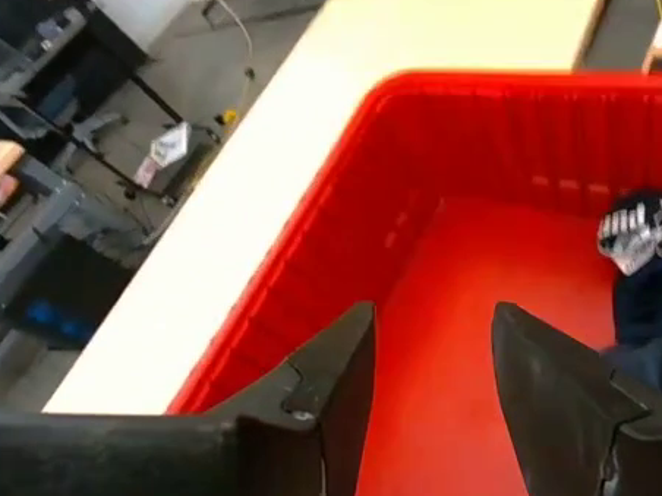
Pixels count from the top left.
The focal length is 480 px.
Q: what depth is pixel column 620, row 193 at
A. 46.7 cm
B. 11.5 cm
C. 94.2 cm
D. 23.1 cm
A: A
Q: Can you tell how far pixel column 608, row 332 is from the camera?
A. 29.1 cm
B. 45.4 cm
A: B
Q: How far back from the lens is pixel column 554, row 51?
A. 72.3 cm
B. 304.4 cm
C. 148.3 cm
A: A
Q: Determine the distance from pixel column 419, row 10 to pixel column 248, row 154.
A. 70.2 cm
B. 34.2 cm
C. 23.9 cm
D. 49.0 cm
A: D
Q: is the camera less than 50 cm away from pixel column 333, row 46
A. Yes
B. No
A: B
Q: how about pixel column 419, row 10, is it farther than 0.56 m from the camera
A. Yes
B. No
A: A
